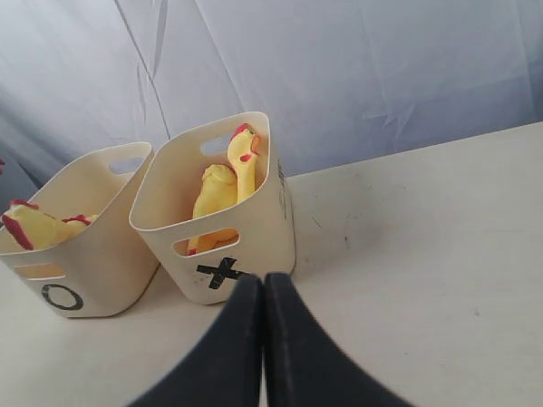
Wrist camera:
In the comparison between the point at [108, 80] and the point at [373, 215], the closer to the camera is the point at [373, 215].
The distance from the camera to the point at [475, 95] is 30.1 inches.
From the look of it, the point at [435, 108] is 31.1 inches from the camera.
In this image, the depth of the point at [36, 6] is roughly 31.0 inches.
